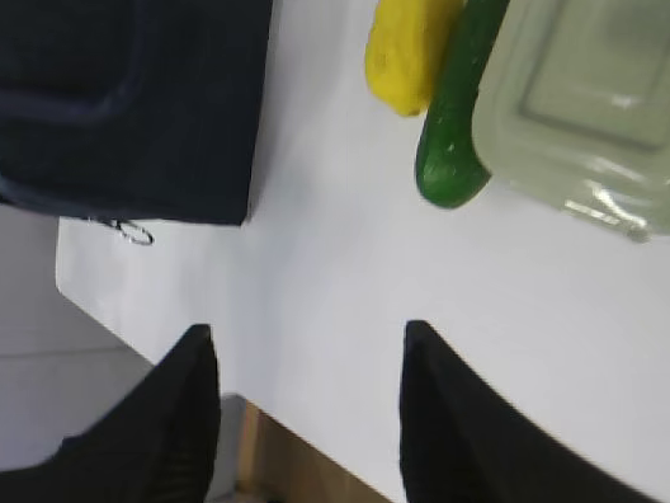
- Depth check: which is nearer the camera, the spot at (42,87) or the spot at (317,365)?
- The spot at (42,87).
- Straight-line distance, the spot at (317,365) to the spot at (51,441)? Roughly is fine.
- 105 cm.
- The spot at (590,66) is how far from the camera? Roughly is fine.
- 21 cm.
